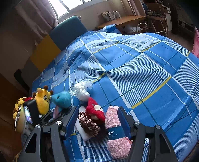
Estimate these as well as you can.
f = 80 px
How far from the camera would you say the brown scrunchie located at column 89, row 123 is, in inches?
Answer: 6 inches
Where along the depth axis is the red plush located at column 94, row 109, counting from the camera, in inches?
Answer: 7 inches
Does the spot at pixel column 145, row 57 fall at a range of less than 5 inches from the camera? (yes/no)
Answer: no
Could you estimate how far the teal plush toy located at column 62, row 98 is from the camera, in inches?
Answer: 9 inches
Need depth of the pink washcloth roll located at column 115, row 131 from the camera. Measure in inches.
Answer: 5 inches
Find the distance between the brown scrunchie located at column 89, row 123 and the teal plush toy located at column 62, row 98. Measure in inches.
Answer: 5 inches
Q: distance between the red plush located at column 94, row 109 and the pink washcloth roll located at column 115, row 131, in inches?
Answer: 3 inches
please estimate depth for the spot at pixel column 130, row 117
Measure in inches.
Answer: 3 inches
